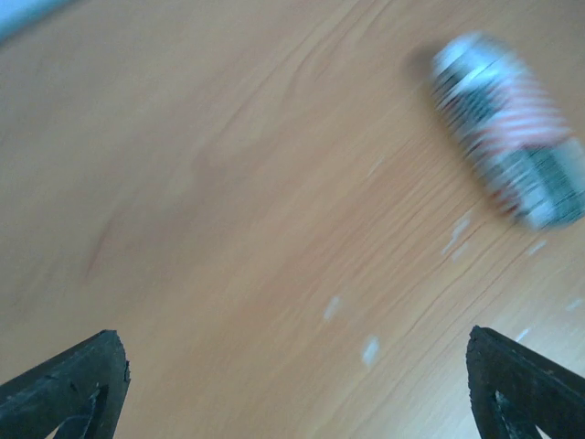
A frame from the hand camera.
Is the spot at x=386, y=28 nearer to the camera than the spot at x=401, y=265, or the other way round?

the spot at x=401, y=265

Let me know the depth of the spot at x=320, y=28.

31.9 centimeters

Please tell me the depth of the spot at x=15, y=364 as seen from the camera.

23.4 centimeters

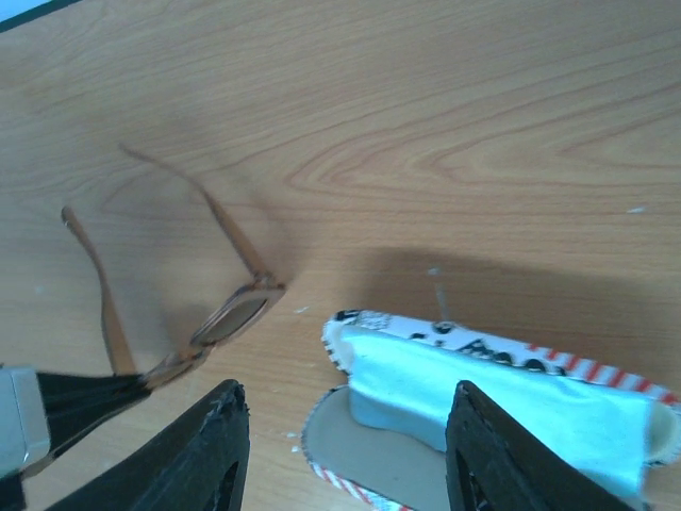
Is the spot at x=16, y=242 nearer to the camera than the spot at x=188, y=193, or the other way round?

the spot at x=188, y=193

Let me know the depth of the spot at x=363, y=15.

26.9 centimeters

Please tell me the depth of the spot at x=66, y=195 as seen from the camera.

39.4 centimeters

